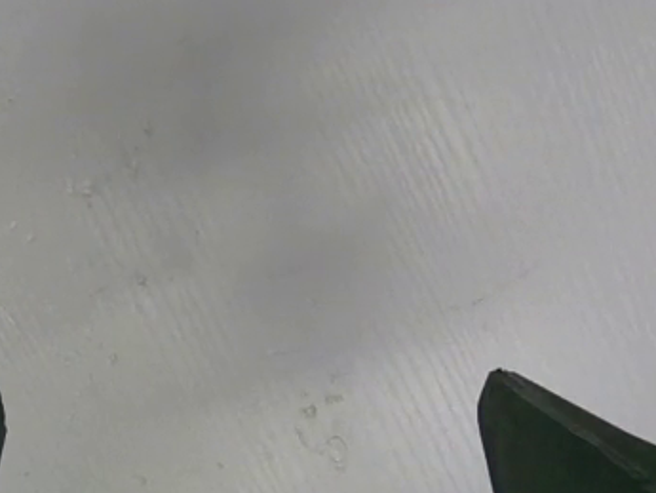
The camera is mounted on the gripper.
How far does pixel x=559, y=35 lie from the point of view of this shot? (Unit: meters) 0.286 meters
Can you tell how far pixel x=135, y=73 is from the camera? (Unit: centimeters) 27.8 centimeters
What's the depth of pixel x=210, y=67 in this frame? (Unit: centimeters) 27.9 centimeters
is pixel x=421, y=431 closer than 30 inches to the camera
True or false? true
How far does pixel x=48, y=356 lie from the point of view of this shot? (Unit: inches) 11.5 inches
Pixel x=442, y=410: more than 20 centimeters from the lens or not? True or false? true
